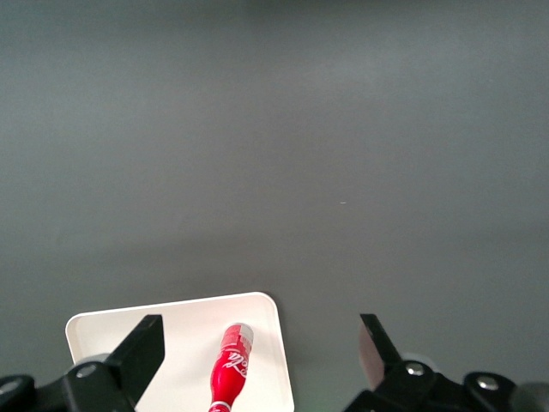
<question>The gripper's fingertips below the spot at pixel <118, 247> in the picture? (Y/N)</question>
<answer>Y.</answer>
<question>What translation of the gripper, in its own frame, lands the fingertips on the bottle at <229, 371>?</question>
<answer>Move 2.3 inches to the left, 8.3 inches down and 10.8 inches forward.</answer>
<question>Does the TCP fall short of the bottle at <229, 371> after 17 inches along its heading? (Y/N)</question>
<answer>N</answer>
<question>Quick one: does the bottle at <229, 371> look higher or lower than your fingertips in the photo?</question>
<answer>The bottle at <229, 371> is lower in the photo.</answer>
